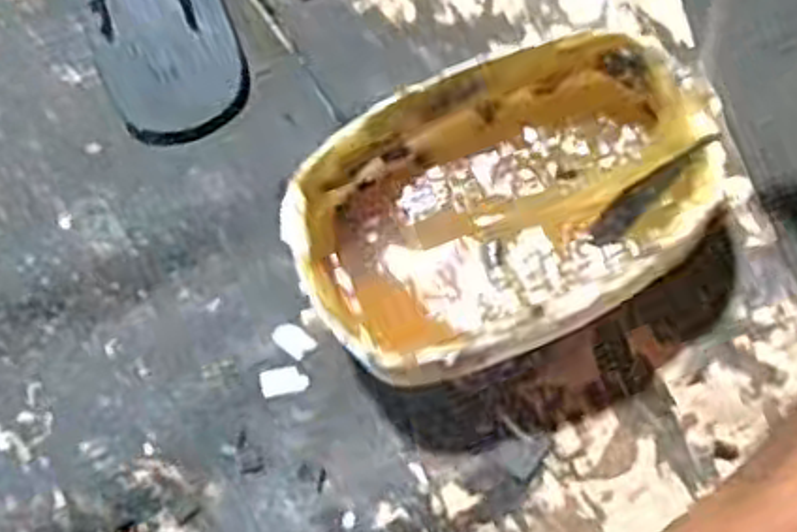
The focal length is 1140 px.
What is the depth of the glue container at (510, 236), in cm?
55.7
